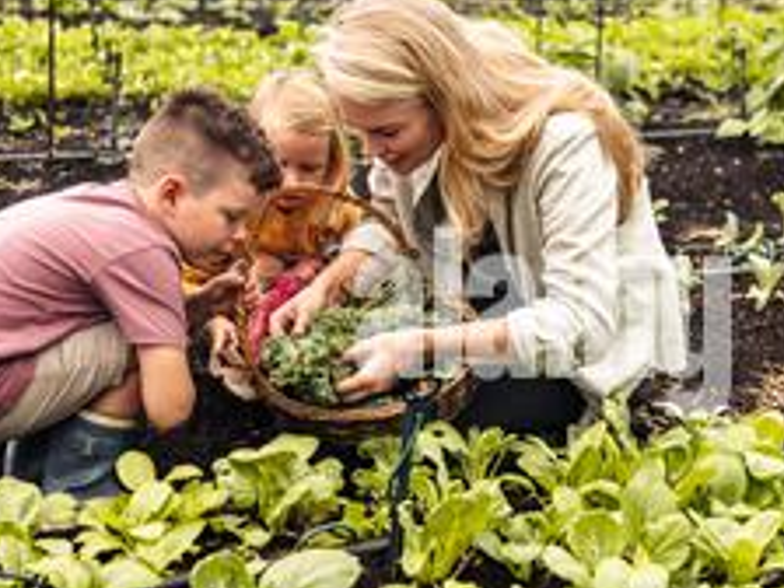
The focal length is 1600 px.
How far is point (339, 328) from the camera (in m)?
3.189
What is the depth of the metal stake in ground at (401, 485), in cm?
265.0
